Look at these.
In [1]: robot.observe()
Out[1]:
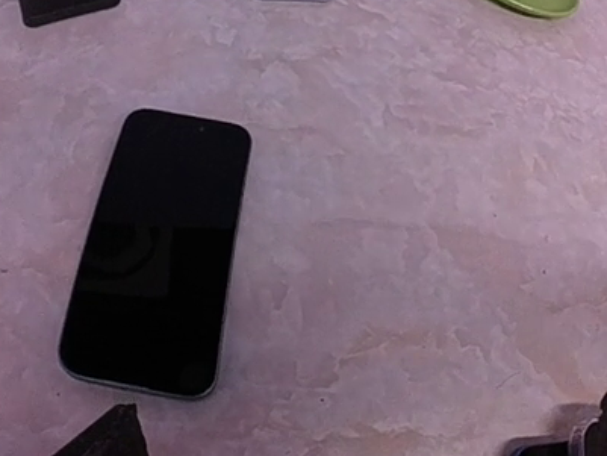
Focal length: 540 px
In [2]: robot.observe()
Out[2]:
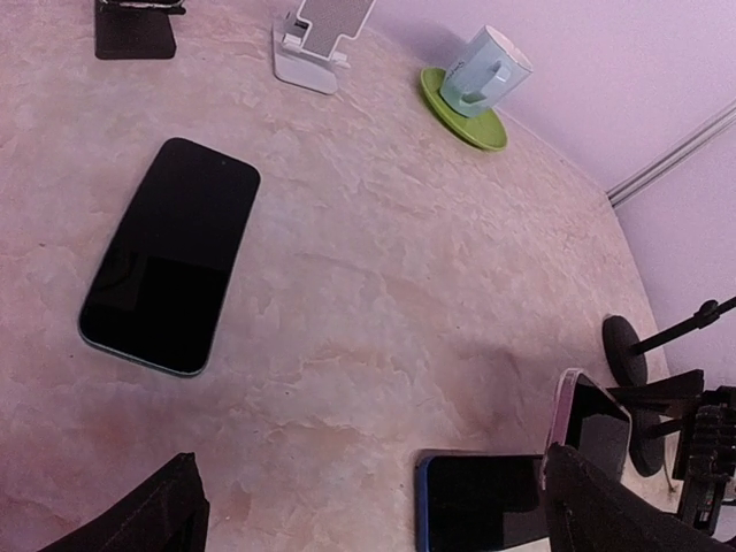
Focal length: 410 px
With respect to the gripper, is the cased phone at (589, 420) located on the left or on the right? Pretty sure it's right.
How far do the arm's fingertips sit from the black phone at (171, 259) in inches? About 7 inches from the black phone at (171, 259).
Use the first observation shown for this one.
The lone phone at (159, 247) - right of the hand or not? Nope
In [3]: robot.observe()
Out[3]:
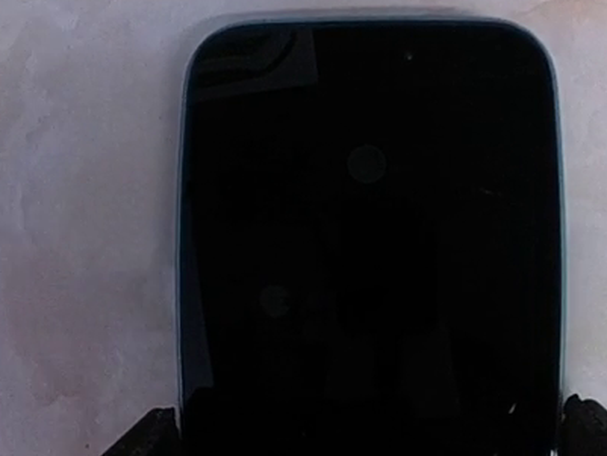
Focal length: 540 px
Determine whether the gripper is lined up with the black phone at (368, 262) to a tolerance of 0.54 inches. Nope
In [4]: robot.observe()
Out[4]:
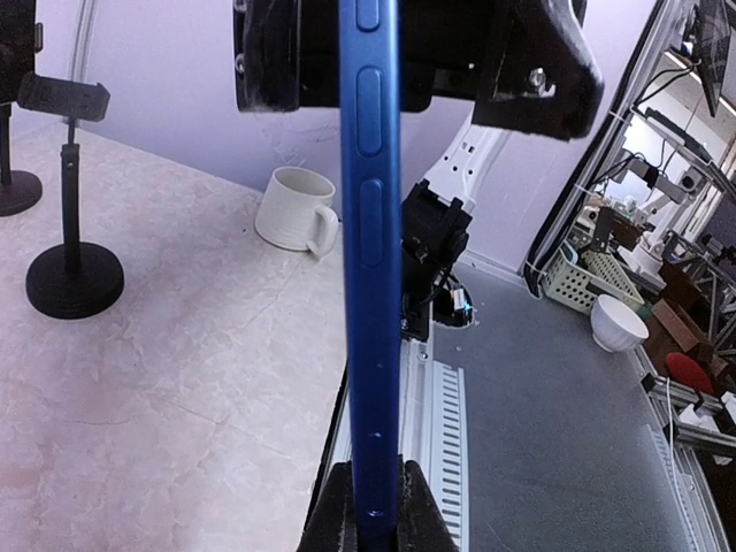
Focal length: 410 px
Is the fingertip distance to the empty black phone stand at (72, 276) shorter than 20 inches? Yep
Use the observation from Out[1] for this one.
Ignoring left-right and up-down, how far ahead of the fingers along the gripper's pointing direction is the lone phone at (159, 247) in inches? 5 inches forward.
